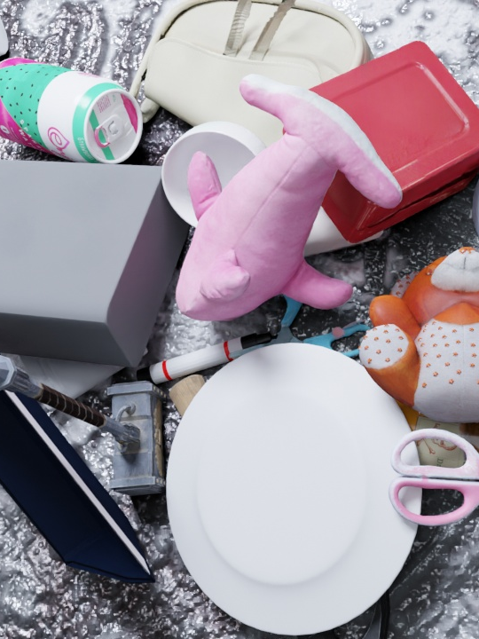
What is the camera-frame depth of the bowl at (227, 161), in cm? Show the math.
Opposite edges: (247, 129), (175, 212)
Real span across the view ≈ 10.3 cm
Span in the image = sqrt((247 - 175)^2 + (212 - 129)^2) = 110 px
Focal length ≈ 810 px
Distance = focal length * real span / span in the image = 810 * 10.3 / 110 = 75.8 cm
